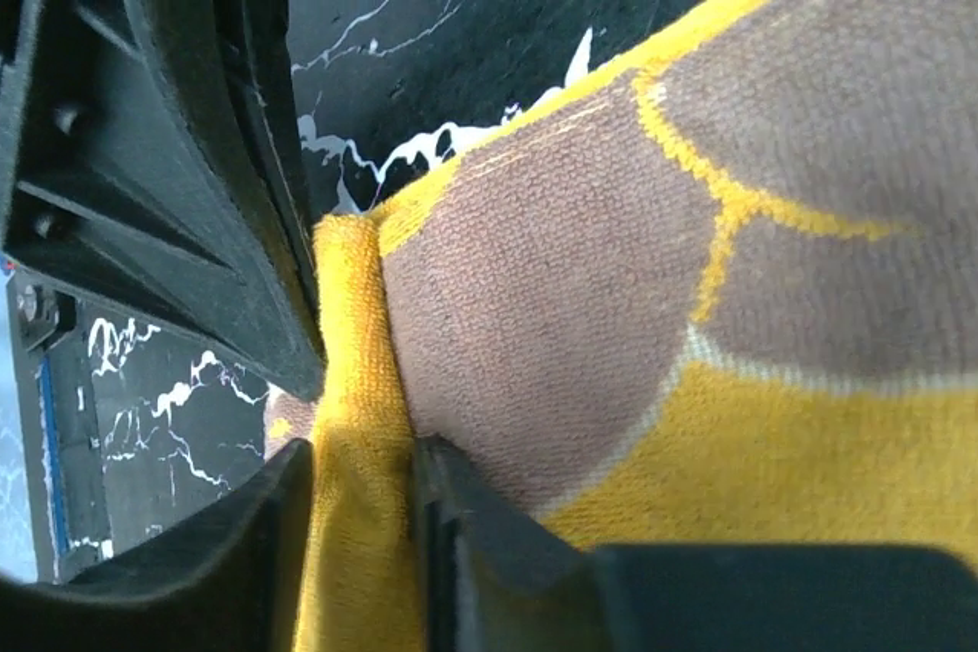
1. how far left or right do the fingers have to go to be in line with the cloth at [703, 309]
Right by 5.3 cm.
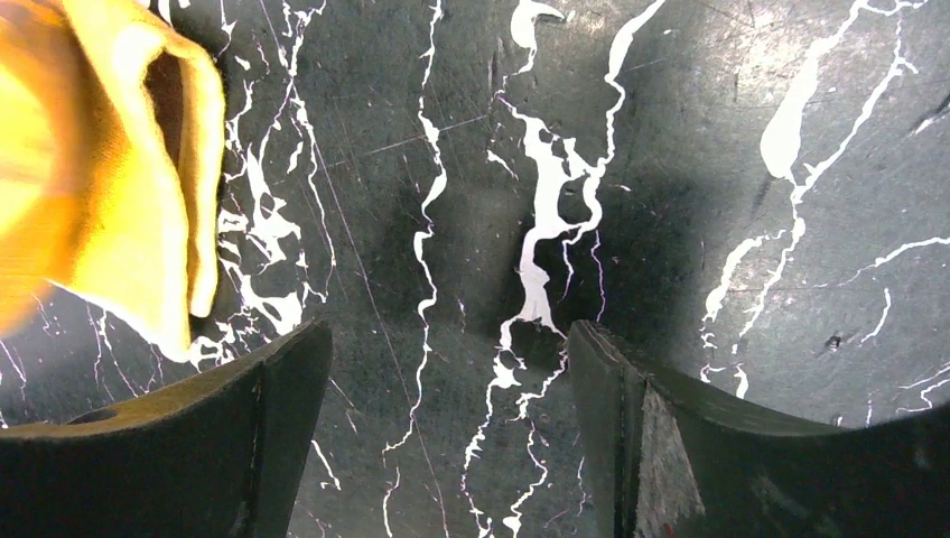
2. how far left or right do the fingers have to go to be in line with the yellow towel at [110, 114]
Left by 11.0 cm.
